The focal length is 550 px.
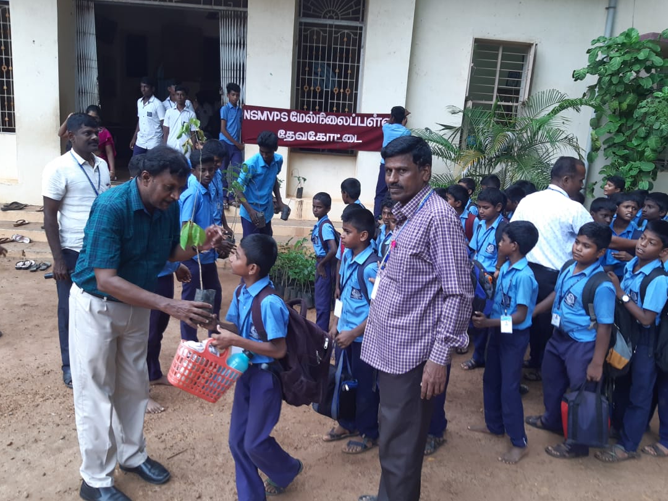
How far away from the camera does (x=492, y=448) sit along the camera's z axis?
12.1 ft

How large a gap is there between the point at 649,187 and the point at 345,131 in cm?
454

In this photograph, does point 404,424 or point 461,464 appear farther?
point 461,464

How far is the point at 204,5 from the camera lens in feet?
28.6

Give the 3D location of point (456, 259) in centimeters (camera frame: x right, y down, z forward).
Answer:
(54, 4, 240)

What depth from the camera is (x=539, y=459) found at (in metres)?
3.57

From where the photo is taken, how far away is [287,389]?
111 inches

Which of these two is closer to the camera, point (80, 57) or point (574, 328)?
point (574, 328)

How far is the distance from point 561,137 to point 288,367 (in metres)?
7.55

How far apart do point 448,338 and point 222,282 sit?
194 inches

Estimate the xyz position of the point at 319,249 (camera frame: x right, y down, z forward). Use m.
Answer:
(-0.13, -0.01, 5.16)

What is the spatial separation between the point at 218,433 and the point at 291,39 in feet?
21.4

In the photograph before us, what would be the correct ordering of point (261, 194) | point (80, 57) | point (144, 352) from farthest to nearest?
1. point (80, 57)
2. point (261, 194)
3. point (144, 352)

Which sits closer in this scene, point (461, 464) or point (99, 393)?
point (99, 393)

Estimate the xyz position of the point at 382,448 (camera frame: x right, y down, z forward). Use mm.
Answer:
(236, 966, 2658)

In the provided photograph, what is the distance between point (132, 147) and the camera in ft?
31.0

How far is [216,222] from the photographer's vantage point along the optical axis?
4.87 meters

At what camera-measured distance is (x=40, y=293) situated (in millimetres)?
6291

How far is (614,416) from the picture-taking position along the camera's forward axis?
151 inches

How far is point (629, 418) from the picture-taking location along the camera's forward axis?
142 inches

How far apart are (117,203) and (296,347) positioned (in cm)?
115

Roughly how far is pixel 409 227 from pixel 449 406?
2.28 metres

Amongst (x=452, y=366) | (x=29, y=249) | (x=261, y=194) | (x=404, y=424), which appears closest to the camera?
(x=404, y=424)
